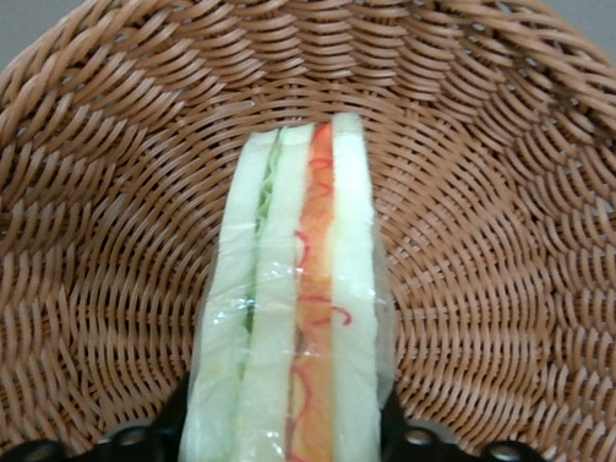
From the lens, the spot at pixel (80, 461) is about 4 inches away.
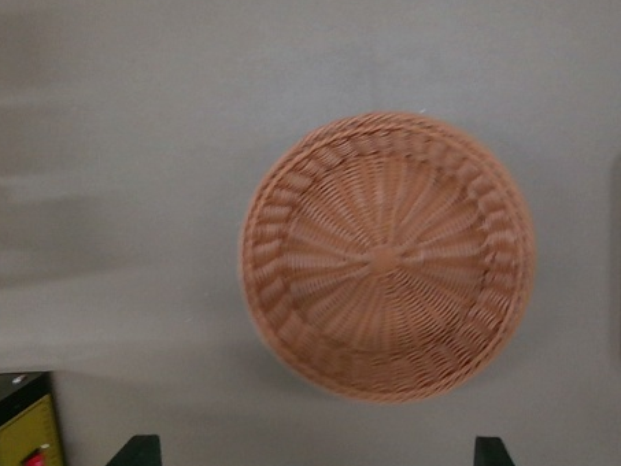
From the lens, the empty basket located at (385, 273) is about 22 inches away.
